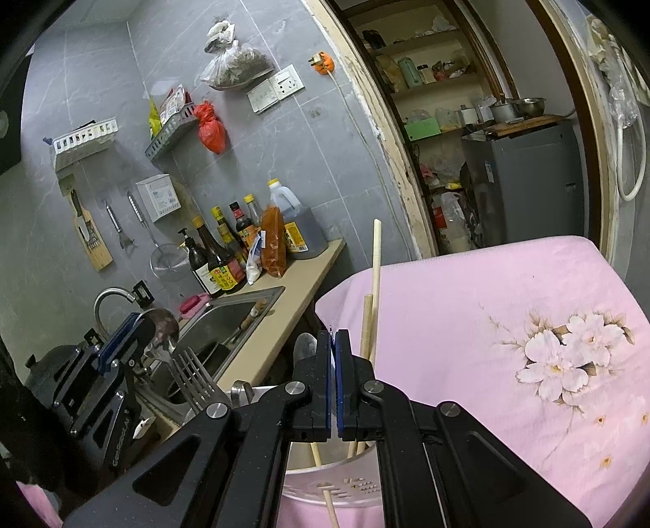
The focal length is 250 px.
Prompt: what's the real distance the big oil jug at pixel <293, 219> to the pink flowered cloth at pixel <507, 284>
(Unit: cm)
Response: 54.2

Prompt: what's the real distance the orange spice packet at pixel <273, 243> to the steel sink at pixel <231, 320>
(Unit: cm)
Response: 26.1

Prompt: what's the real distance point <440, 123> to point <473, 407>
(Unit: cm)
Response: 186.5

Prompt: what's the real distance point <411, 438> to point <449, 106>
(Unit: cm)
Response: 204.2

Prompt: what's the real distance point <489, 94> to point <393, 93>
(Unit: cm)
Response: 73.4

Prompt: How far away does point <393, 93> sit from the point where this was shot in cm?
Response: 144.7

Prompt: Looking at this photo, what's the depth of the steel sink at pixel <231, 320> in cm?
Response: 69.7

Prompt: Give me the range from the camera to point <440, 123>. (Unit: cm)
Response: 142.8

